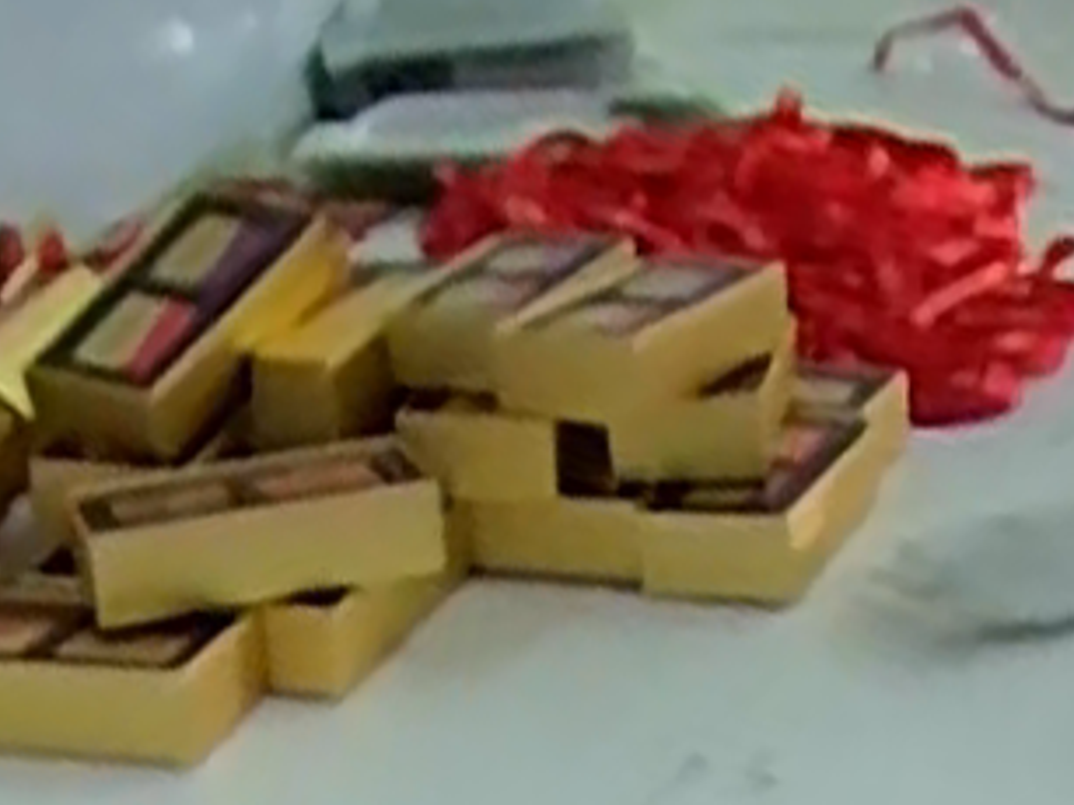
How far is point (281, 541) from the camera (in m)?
0.787
